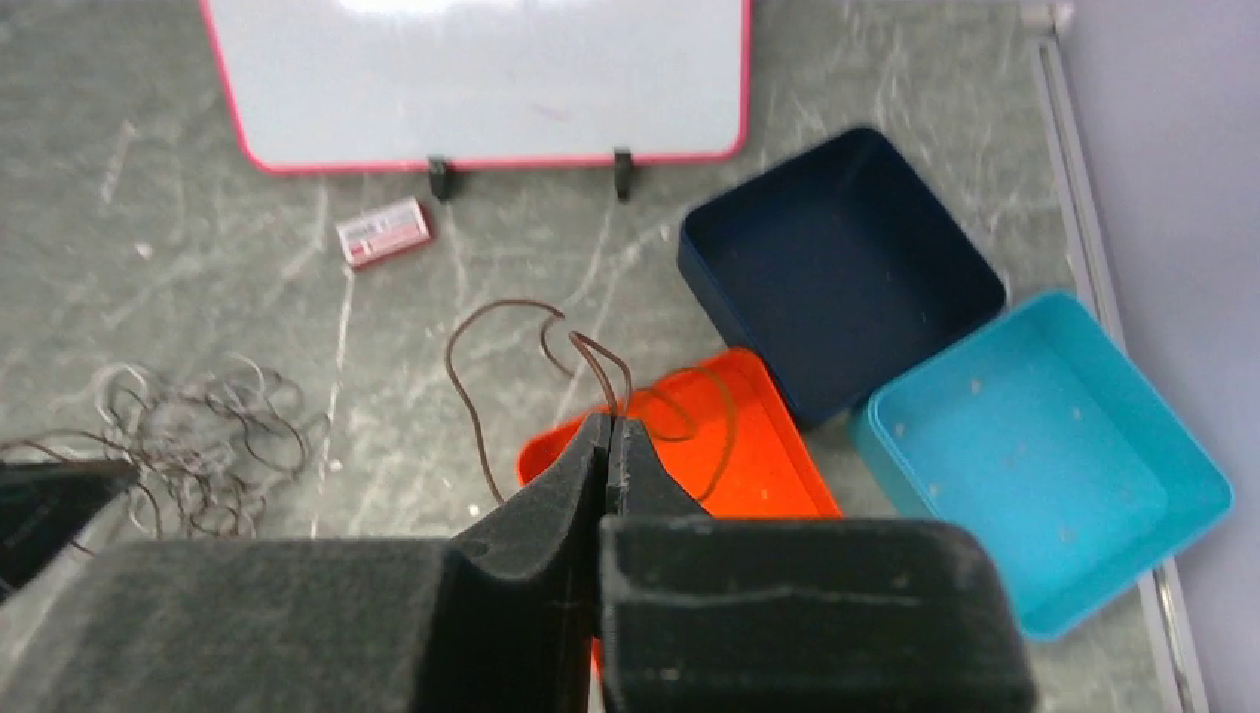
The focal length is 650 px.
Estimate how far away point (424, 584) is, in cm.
3.2
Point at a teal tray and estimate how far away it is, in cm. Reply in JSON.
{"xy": [1025, 444], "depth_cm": 48.5}
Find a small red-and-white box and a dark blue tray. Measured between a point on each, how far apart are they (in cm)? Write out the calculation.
Small red-and-white box: at (387, 230), depth ≈ 52.3 cm
Dark blue tray: at (837, 274), depth ≈ 52.6 cm
Gap in the image plane ≈ 36.9 cm
Depth gap = 52.6 - 52.3 = 0.3 cm
Distance = sqrt(gap in the image plane^2 + depth gap^2) = sqrt(36.9^2 + 0.3^2) = 36.9 cm
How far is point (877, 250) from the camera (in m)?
0.532
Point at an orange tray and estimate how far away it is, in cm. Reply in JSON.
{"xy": [771, 486], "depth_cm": 47.6}
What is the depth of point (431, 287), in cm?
52.6
